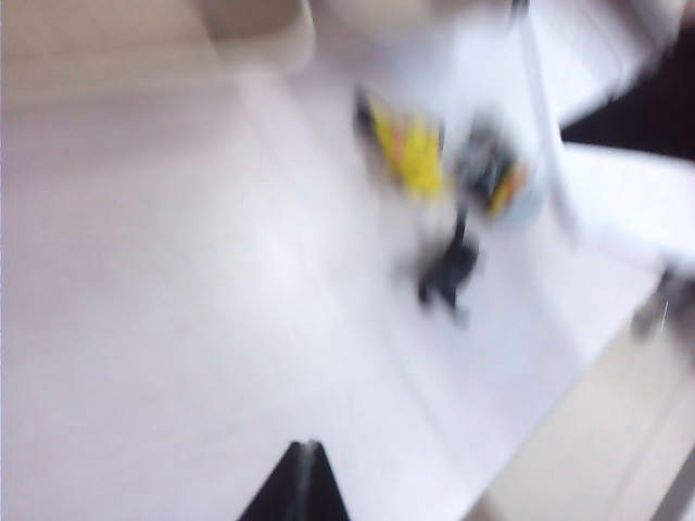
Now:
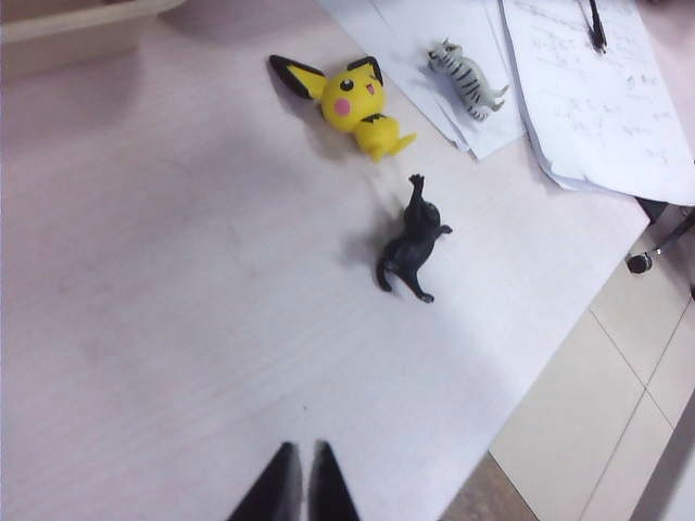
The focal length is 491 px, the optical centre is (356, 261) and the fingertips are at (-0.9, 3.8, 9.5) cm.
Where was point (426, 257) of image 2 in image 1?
[465, 279]
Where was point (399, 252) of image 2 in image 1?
[442, 271]
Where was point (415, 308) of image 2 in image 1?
[450, 325]
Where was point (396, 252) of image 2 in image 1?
[440, 271]
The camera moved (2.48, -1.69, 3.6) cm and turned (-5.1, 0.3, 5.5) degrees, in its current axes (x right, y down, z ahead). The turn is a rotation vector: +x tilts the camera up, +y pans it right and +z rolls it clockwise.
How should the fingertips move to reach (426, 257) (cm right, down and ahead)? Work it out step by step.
Same point in image 1: (465, 279)
Lens distortion: small
With the camera's turn undone = (465, 279) rotated by (5.1, -0.3, -5.5) degrees = (462, 225)
Disparity in x = 462 - 426 = 36 px
Pixels from centre = 462 - 356 = 106 px
Depth = (focal length * move right - pixels from centre * move ahead) / disparity = (491 * 2.48 - 106 * 3.6) / 36 = (1217.68 - 381.6) / 36 = 836.08 / 36 = 23.2 cm
Right of the camera = (x - centre x) * depth / focal length = (426 - 356) * 23.2 / 491 = 3.3 cm
Down from the camera = (y - centre y) * depth / focal length = (257 - 261) * 23.2 / 491 = -0.2 cm
From the fingertips = (right, down, depth) - fingertips = (3.3, -0.2, 23.2) - (-0.9, 3.8, 9.5) = (4.2, -4.0, 13.7) cm
Between the fingers? no
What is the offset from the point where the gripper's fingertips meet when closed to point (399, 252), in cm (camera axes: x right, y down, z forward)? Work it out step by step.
Same point in image 1: (442, 271)
Lens distortion: small
With the camera's turn undone = (442, 271) rotated by (5.1, -0.3, -5.5) degrees = (438, 219)
Disparity in x = 438 - 399 = 39 px
Pixels from centre = 438 - 356 = 82 px
Depth = (focal length * move right - pixels from centre * move ahead) / disparity = (491 * 2.48 - 82 * 3.6) / 39 = (1217.68 - 295.2) / 39 = 922.48 / 39 = 23.7 cm
Right of the camera = (x - centre x) * depth / focal length = (399 - 356) * 23.7 / 491 = 2.1 cm
Down from the camera = (y - centre y) * depth / focal length = (252 - 261) * 23.7 / 491 = -0.4 cm
From the fingertips = (right, down, depth) - fingertips = (2.1, -0.4, 23.7) - (-0.9, 3.8, 9.5) = (3.0, -4.2, 14.2) cm
Between the fingers? no
